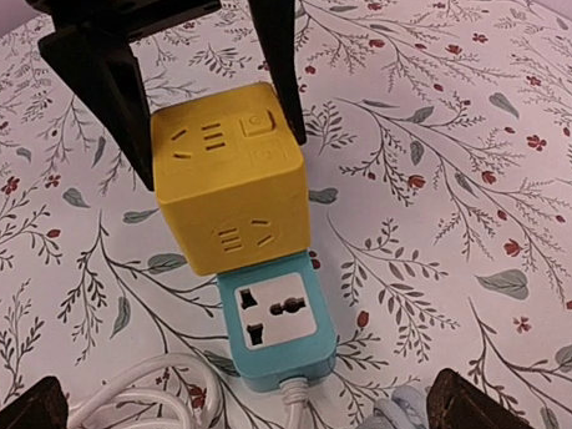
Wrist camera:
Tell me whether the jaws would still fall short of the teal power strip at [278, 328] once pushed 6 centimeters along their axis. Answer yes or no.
Yes.
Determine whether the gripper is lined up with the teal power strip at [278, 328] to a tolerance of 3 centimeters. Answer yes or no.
No.
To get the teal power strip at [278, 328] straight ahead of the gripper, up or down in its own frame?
Down.
